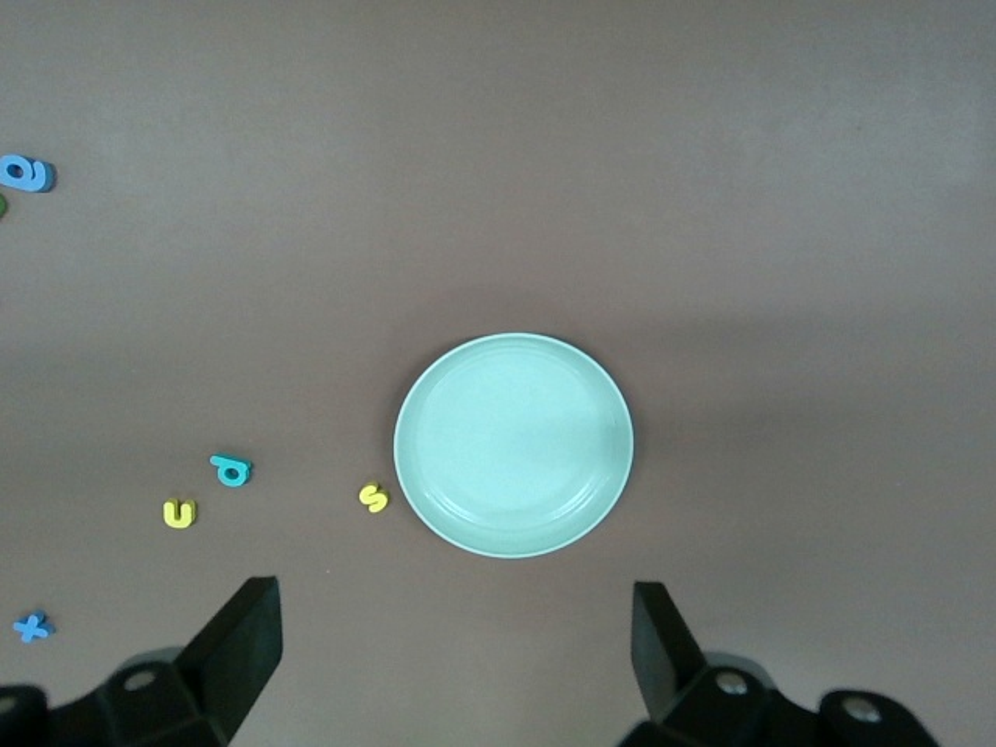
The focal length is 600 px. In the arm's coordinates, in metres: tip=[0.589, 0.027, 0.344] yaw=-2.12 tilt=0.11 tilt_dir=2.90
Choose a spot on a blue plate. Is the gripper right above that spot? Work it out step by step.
Blue plate: at (514, 434)
Going straight down, the gripper lands at: (469, 359)
Gap right in the picture ≈ 0.036 m
Gap up in the picture ≈ -0.067 m
Picture right, in the arm's axes = (cos(yaw), sin(yaw)) = (cos(-2.12), sin(-2.12)) = (-0.522, -0.853)
Picture up, in the arm's axes = (-sin(yaw), cos(yaw)) = (0.853, -0.522)
Move = gap right × picture right + gap up × picture up = 0.036 × (-0.522, -0.853) + (-0.067) × (0.853, -0.522) = (-0.076, 0.004) m
New position = tip + move = (0.589, 0.027) + (-0.076, 0.004) = (0.513, 0.031) m
Length of the move = √((-0.076)² + 0.004²) = 0.076 m
Lined up (within 0.02 m)? 0.076 ≥ 0.02, so no
